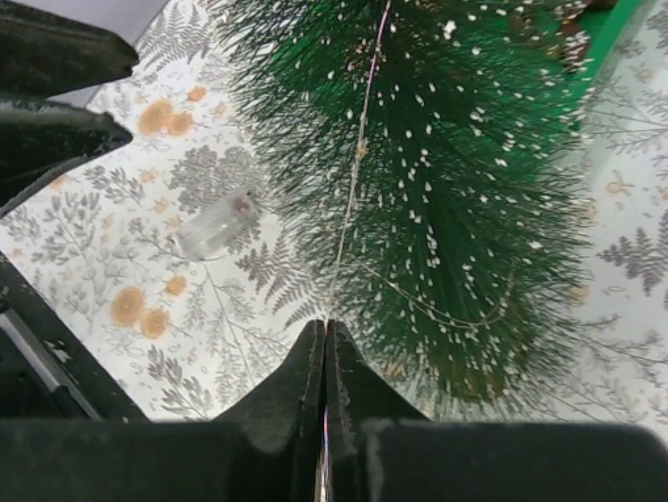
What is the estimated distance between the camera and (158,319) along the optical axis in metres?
0.463

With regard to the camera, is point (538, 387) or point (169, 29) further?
point (169, 29)

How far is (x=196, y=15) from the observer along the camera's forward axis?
0.618 metres

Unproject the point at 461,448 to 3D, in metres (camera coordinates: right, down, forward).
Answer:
(0.008, 0.013, 0.032)

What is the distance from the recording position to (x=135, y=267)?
49.8cm

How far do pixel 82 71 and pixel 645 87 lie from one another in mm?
385

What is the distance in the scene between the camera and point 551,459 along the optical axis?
0.032 m

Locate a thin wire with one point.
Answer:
[362, 120]

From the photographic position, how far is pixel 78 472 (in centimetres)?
3.1

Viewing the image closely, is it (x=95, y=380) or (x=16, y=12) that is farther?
(x=95, y=380)

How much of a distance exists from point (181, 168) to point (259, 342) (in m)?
0.214

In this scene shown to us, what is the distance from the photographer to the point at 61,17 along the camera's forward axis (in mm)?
147

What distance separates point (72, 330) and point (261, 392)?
47.5 centimetres

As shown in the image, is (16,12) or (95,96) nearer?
(16,12)

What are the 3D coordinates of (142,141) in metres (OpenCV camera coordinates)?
(-0.211, -0.120, 0.565)

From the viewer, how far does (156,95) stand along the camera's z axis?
587 millimetres

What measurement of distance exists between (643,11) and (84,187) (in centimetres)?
55.9

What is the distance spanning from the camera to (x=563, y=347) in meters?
0.332
